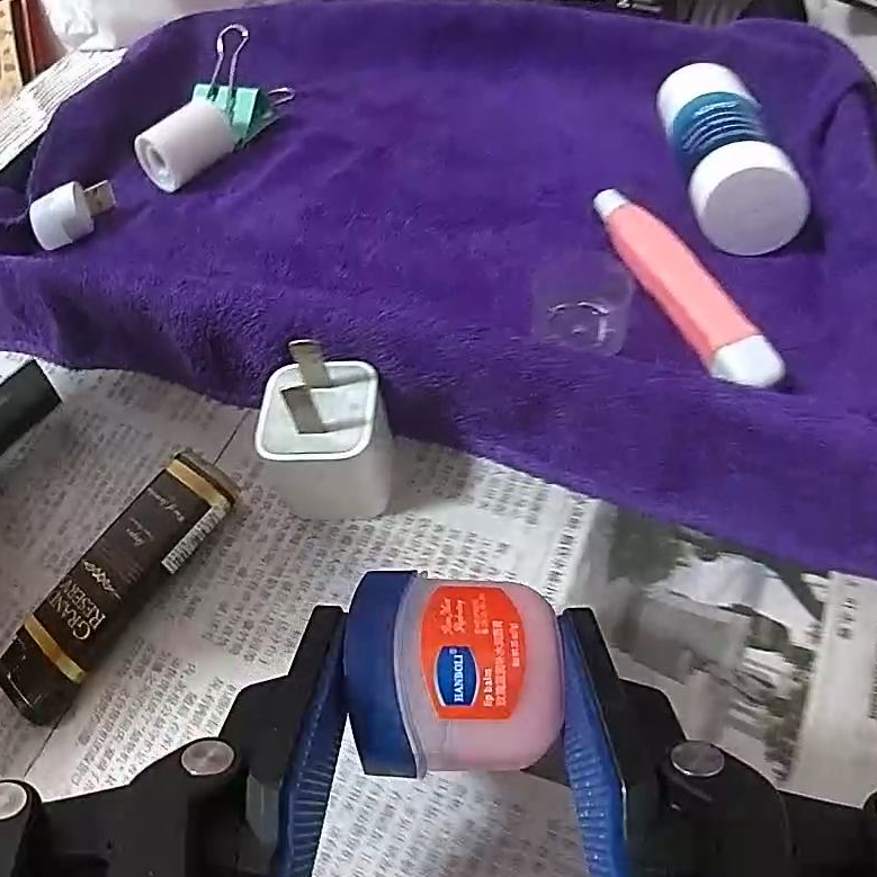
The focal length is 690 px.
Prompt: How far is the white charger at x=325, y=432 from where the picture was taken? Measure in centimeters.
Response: 14.9 cm.

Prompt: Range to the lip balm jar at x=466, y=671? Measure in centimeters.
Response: 10.4 cm.

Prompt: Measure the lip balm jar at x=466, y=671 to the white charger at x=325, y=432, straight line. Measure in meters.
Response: 0.066 m.

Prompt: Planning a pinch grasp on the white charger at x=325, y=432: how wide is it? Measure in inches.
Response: 1.2 in.

